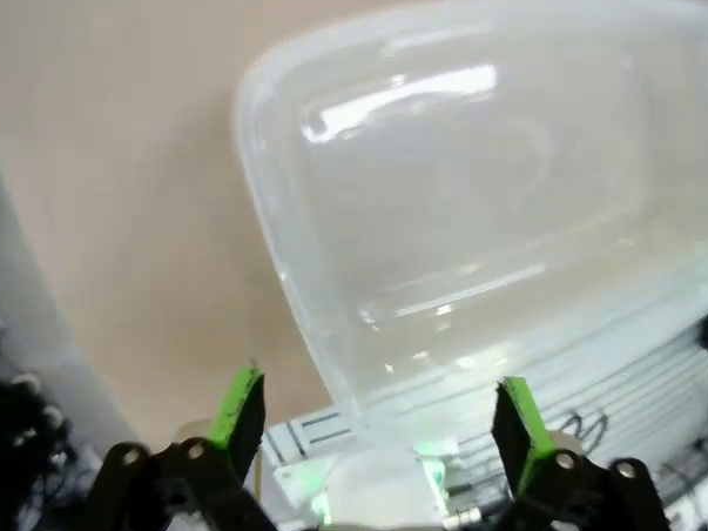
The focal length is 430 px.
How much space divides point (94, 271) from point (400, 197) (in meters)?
0.220

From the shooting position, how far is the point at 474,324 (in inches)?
12.41

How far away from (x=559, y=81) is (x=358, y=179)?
0.548 ft

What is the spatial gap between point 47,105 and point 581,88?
384 millimetres

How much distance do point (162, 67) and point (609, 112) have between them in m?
0.325

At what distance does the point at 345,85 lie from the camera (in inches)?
9.92

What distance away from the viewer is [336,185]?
0.270 meters

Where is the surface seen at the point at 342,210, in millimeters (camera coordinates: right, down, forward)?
(-8, -35, 275)

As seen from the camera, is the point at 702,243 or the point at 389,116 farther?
the point at 702,243

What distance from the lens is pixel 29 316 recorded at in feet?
3.528

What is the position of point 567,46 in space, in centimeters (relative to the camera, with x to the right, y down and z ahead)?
(15.8, -16.4, 25.9)

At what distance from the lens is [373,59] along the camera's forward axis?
0.249 meters

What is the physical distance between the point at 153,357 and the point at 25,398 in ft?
4.336

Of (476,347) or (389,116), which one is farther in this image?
(476,347)

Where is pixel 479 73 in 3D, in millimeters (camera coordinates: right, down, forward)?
(84, -130, 259)

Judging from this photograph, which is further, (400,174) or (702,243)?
(702,243)

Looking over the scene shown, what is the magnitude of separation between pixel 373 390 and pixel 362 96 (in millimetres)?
214

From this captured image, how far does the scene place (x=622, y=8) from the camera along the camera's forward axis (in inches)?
9.96

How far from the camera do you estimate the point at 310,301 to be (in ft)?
0.955

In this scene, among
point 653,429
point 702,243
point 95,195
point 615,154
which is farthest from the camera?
point 653,429

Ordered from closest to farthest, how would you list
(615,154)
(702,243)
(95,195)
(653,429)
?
(95,195), (615,154), (702,243), (653,429)

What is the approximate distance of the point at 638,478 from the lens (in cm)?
7.8

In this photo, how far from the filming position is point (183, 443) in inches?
3.88
